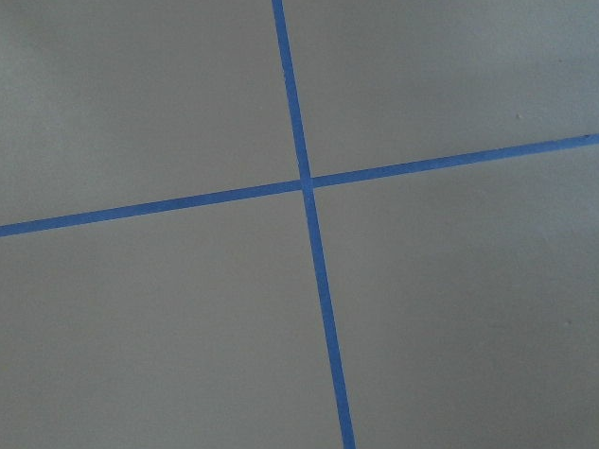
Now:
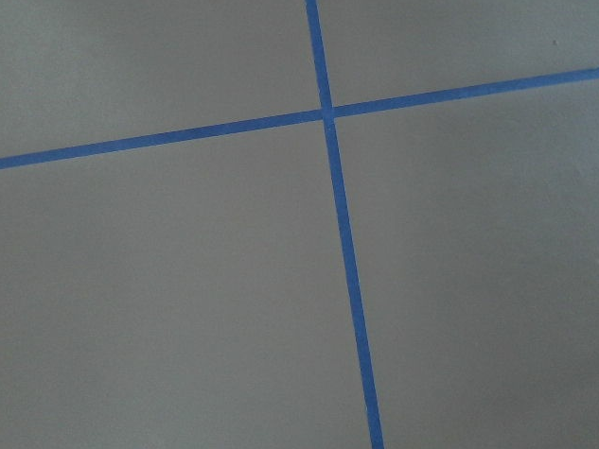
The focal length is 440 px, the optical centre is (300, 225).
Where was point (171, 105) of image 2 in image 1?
[155, 176]
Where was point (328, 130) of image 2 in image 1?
[308, 200]
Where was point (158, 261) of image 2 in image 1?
[141, 330]
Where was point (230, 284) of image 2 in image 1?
[213, 353]
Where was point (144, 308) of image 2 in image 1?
[127, 378]
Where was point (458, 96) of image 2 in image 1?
[430, 168]
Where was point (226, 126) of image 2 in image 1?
[209, 196]
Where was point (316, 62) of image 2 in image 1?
[295, 135]
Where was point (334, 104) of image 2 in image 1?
[313, 175]
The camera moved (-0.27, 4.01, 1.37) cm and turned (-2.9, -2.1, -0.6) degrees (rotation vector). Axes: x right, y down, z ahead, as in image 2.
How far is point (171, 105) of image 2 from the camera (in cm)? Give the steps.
Same point in image 1: (155, 176)
Lens distortion: small
Corrected for the turn = (155, 176) rotated by (2.9, 2.1, 0.6) degrees = (172, 153)
Disparity in y = 153 - 105 = 48 px
Pixels from centre = 153 - 225 = -72 px
Depth = (focal length * move down - pixels from centre * move ahead) / disparity = (440 * 4.01 - (-72) * 1.37) / 48 = (1764.4 - (-98.64)) / 48 = 1863.04 / 48 = 38.8 cm
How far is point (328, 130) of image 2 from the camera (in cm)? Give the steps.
Same point in image 1: (308, 200)
Lens distortion: small
Corrected for the turn = (308, 200) rotated by (2.9, 2.1, 0.6) degrees = (325, 178)
Disparity in y = 178 - 130 = 48 px
Pixels from centre = 178 - 225 = -47 px
Depth = (focal length * move down - pixels from centre * move ahead) / disparity = (440 * 4.01 - (-47) * 1.37) / 48 = (1764.4 - (-64.39)) / 48 = 1828.79 / 48 = 38.1 cm
